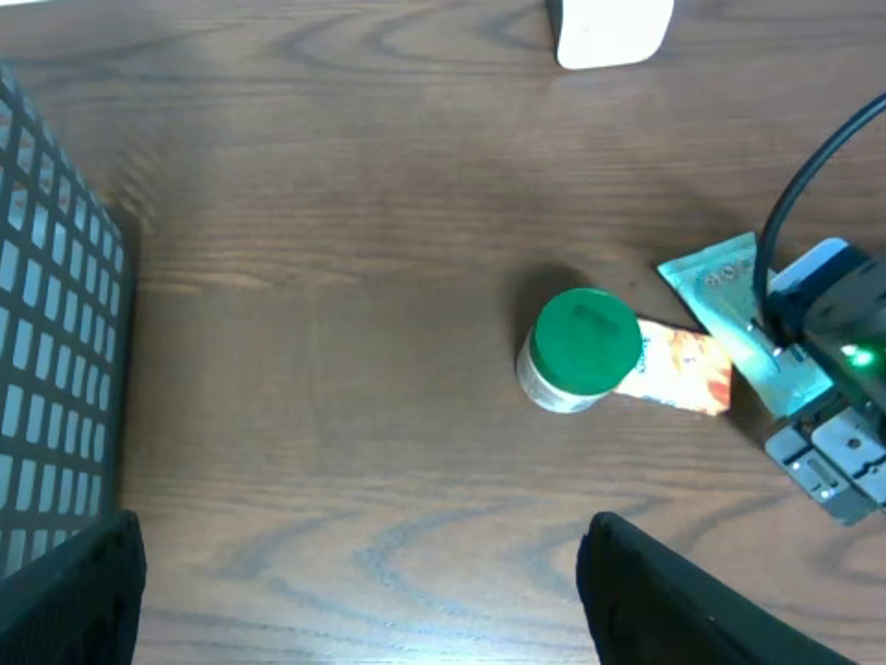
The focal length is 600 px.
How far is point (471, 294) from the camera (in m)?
0.477
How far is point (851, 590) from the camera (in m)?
0.393
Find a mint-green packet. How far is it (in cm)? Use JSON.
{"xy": [707, 276], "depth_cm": 45.5}
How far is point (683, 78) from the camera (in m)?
0.521
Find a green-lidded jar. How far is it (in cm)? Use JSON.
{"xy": [584, 342], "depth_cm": 36.8}
